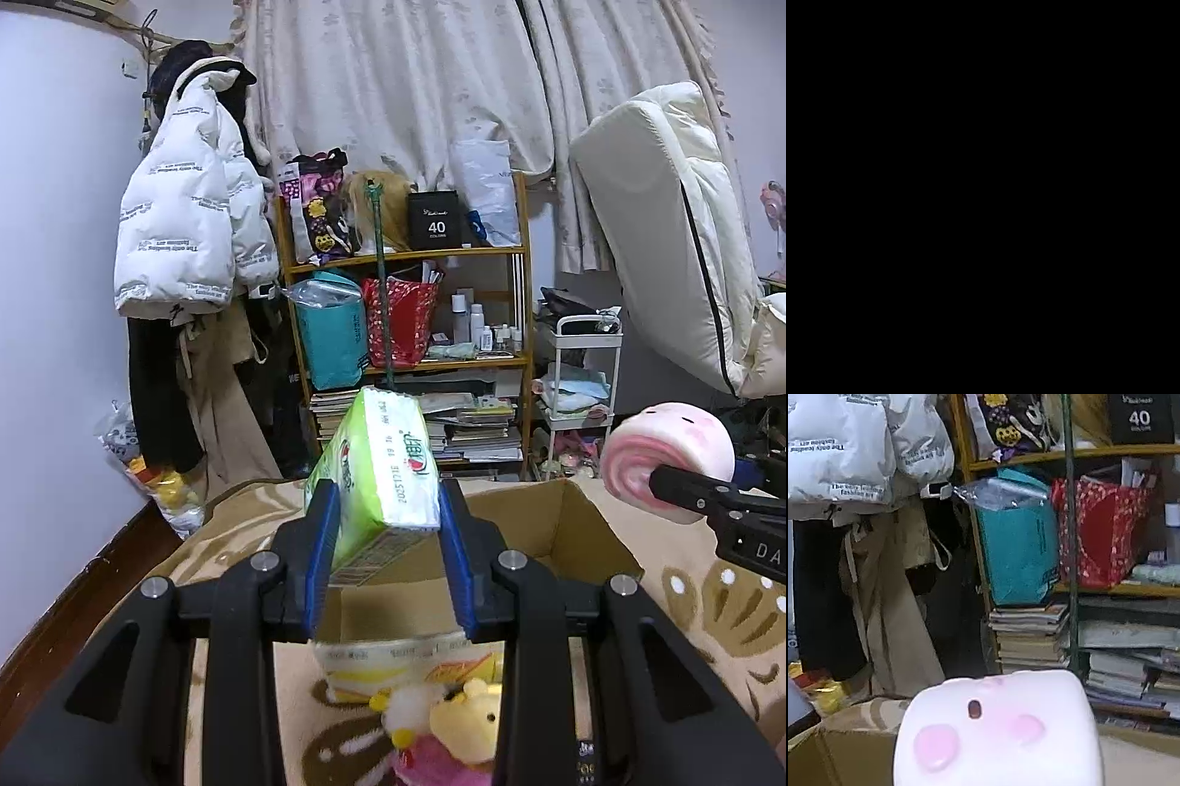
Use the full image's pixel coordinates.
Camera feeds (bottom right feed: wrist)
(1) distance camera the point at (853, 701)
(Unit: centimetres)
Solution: 119.4
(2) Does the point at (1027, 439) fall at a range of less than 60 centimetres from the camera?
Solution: no
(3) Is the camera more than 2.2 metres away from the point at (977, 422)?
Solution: no
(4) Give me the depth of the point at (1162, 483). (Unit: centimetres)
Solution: 101.3
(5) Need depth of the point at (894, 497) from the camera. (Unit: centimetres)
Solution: 101.3
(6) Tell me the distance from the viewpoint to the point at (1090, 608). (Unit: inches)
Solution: 42.8
